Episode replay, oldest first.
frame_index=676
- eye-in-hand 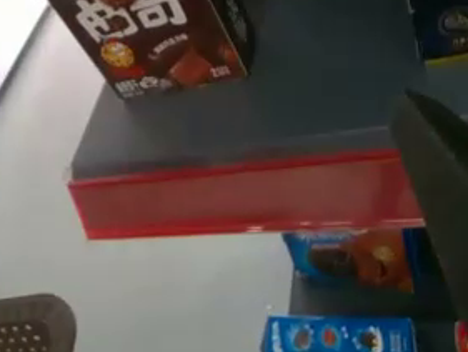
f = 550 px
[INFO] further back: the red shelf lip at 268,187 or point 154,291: Point 154,291
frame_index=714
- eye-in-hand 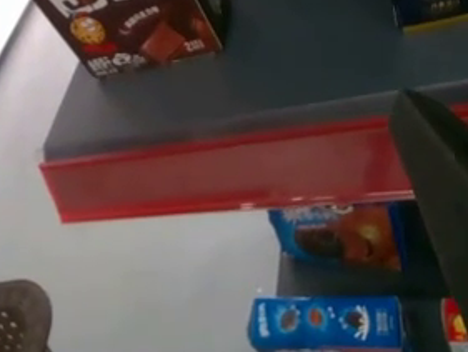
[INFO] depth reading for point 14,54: 206 cm
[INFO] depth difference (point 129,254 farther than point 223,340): 20 cm
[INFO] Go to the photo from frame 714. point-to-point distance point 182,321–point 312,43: 100 cm
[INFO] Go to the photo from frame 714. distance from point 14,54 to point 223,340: 150 cm
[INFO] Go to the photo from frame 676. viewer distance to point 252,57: 32 cm
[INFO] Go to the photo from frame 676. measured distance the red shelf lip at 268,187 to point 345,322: 30 cm
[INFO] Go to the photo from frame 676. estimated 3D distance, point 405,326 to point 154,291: 86 cm
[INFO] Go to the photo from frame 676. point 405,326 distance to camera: 52 cm
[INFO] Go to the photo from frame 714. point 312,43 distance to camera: 28 cm
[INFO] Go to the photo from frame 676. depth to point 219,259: 130 cm
